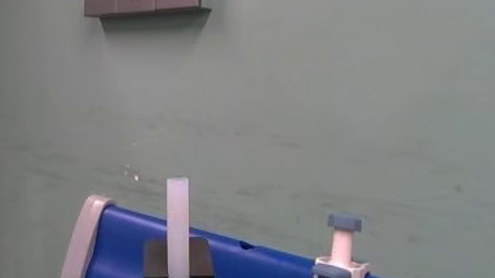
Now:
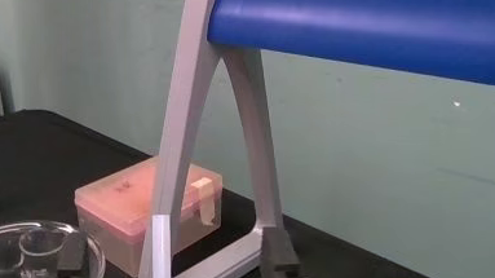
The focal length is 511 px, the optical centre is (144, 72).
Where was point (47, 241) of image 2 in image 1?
out of view
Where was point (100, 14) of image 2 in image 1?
out of view
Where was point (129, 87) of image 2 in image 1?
[14, 260]
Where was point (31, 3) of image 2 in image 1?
out of view
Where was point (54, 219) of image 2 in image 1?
out of view
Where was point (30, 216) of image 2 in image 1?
out of view
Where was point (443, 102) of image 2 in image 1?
out of view
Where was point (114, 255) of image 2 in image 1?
out of view
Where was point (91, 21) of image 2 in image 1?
out of view
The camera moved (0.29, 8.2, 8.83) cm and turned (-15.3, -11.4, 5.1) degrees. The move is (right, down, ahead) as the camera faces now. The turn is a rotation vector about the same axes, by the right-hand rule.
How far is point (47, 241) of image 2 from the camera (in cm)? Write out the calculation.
Same point in image 1: out of view, so can't triangulate
Estimated depth ≈ 29.8 cm
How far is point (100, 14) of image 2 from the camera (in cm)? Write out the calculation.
Same point in image 1: out of view, so can't triangulate
Estimated depth ≈ 119.3 cm
